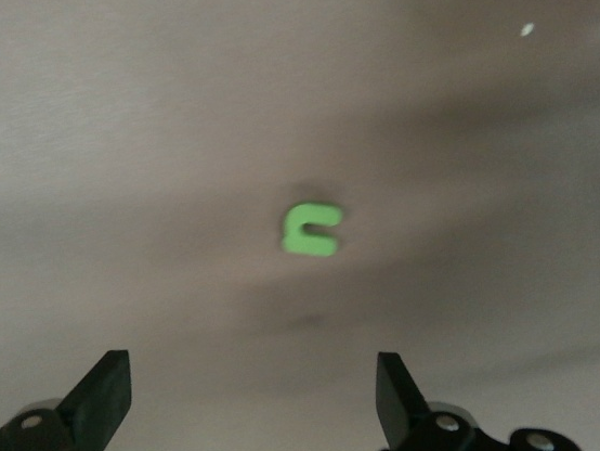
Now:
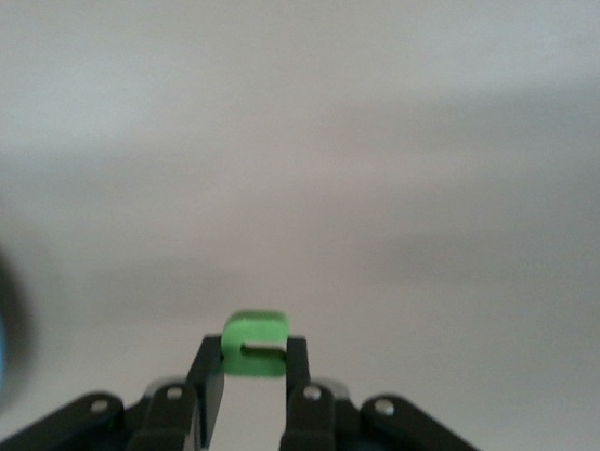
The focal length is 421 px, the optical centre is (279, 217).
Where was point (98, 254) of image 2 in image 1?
out of view
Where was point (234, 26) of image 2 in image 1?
out of view
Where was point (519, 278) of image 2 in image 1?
[207, 149]
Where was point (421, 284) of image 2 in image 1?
[74, 176]
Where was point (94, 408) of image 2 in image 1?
on the gripper
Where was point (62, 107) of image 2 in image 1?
out of view
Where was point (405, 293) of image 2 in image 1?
[56, 192]
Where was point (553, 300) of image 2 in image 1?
[265, 178]
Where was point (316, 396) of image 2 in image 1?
on the gripper
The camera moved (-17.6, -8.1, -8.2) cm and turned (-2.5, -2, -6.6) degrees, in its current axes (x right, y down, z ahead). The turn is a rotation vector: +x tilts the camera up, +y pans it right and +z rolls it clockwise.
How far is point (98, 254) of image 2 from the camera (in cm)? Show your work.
In image 1: out of view, so can't triangulate
Depth ≈ 28.0 cm
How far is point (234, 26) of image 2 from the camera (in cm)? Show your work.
In image 1: out of view, so can't triangulate
Depth ≈ 23.9 cm
